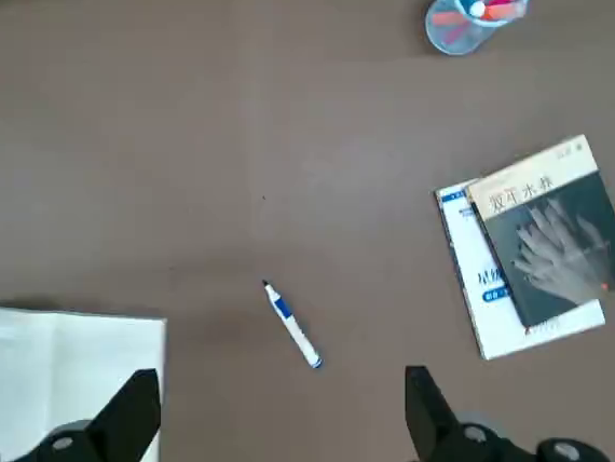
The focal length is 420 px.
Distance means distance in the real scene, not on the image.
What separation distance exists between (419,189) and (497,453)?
0.498 metres

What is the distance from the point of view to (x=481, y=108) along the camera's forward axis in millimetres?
564

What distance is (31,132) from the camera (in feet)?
1.802

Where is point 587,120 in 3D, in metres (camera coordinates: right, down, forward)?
(0.387, -0.153, 0.568)

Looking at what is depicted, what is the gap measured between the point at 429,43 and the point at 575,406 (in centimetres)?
54.2

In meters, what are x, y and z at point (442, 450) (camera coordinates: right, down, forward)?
(0.030, 0.048, 0.091)

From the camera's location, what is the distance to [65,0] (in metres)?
0.544

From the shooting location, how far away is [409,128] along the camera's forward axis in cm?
56.2

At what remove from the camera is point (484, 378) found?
0.577 meters

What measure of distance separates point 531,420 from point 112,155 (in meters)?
0.678

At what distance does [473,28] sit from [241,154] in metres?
0.323

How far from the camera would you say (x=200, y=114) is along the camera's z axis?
554 mm

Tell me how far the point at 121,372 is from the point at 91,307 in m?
0.096

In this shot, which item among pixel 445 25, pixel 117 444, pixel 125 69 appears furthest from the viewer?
pixel 125 69

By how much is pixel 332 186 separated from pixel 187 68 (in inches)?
9.83

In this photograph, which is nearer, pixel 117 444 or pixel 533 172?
pixel 117 444

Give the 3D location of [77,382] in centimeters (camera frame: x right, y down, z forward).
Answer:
(-30.3, 20.0, 55.1)

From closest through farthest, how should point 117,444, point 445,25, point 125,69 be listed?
point 117,444
point 445,25
point 125,69

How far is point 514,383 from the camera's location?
0.578 m

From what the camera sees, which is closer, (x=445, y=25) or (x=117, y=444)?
(x=117, y=444)

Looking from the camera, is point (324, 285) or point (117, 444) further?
point (324, 285)

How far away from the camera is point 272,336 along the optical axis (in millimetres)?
567

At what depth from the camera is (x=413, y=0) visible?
556mm
